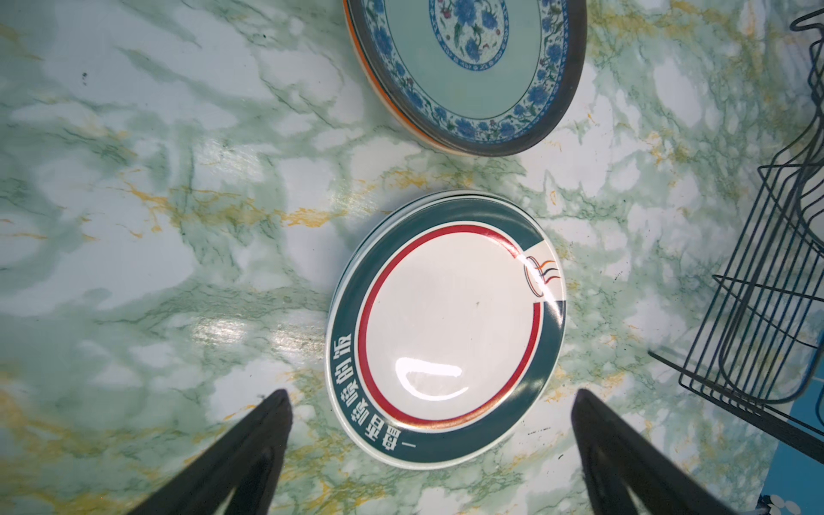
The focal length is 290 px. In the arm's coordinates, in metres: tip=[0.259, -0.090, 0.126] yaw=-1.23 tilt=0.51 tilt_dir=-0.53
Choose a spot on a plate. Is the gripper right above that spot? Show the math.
Plate: at (447, 313)
Going straight down, the gripper lands at: (366, 304)
Error right in the image ≈ 0.064 m
Error up in the image ≈ -0.020 m
Image right, in the arm's axes = (cos(yaw), sin(yaw)) = (cos(-1.23), sin(-1.23)) = (0.334, -0.942)
Image up, in the arm's axes = (-sin(yaw), cos(yaw)) = (0.942, 0.334)
Move = error right × image right + error up × image up = 0.064 × (0.334, -0.942) + (-0.020) × (0.942, 0.334) = (0.003, -0.067) m
Target = tip + move = (0.259, -0.090) + (0.003, -0.067) = (0.262, -0.157) m
Length of the move = √(0.003² + (-0.067)²) = 0.067 m
Lined up (within 0.02 m)? 0.067 ≥ 0.02, so no
